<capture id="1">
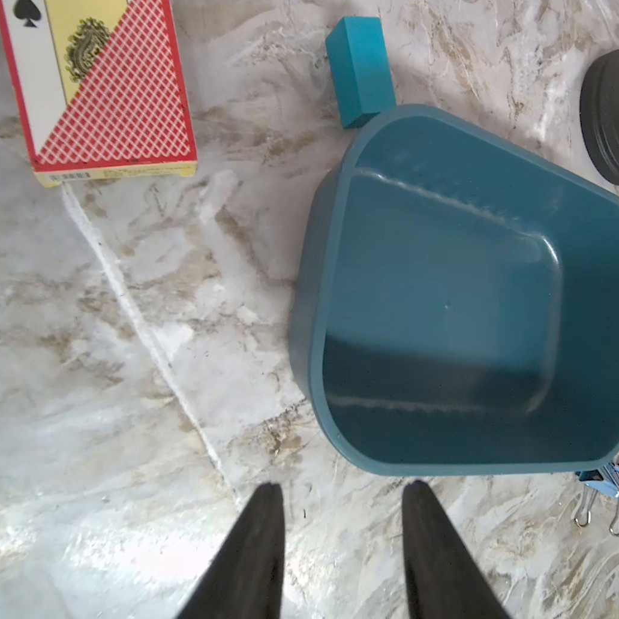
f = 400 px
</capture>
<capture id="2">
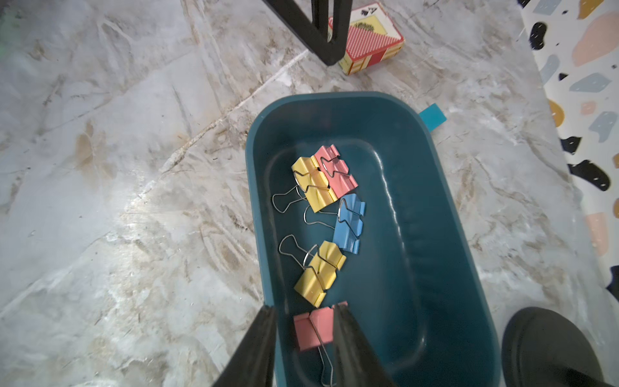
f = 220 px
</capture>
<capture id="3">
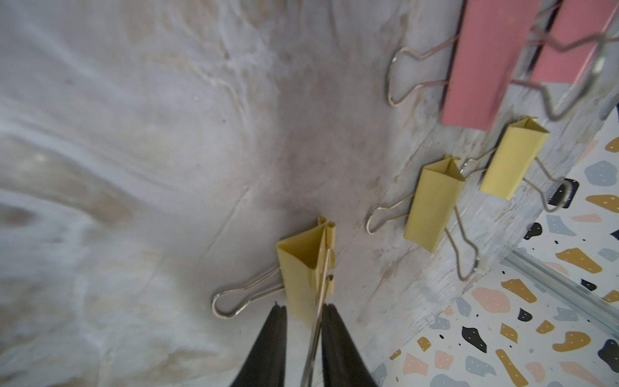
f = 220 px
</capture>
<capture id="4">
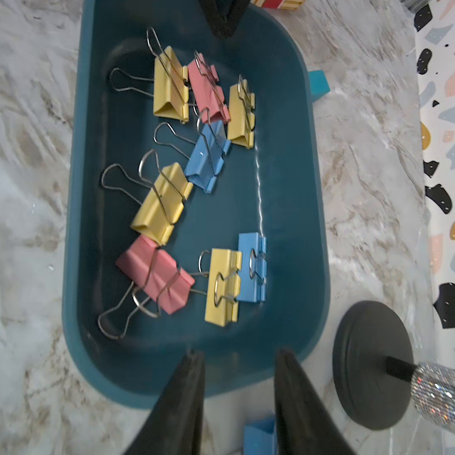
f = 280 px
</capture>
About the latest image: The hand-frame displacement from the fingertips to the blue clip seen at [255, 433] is 10 mm right, 149 mm down and 53 mm forward.
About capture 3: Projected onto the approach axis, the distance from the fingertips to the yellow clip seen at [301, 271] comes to 6 mm.
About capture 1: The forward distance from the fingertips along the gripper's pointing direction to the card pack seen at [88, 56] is 129 mm.
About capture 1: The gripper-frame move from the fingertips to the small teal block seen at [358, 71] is 8 mm right, 80 mm up and 186 mm forward.
